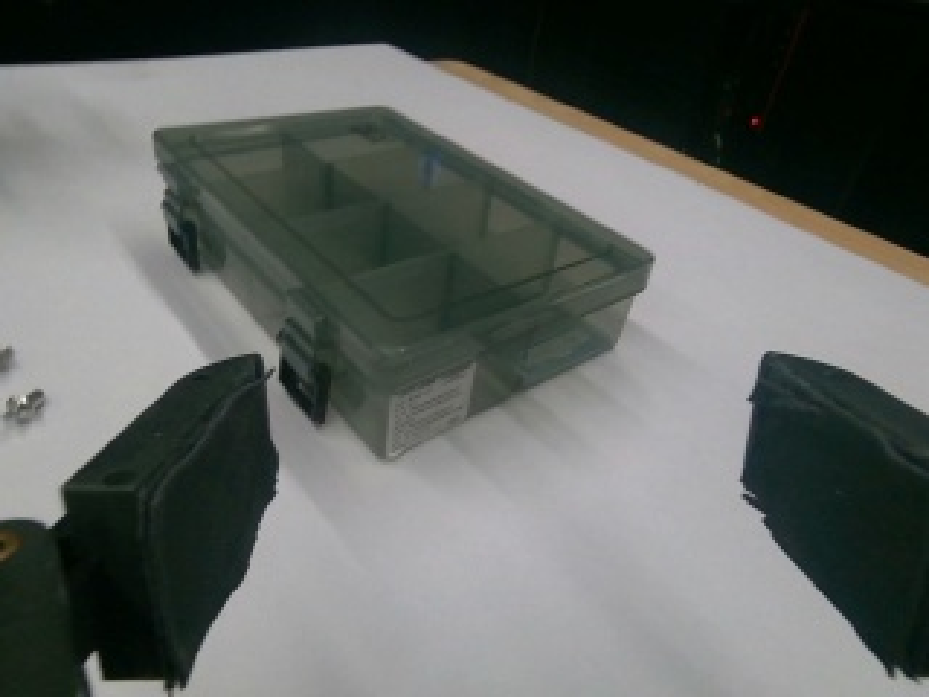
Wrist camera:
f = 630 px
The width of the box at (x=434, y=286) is 7.9 inches.
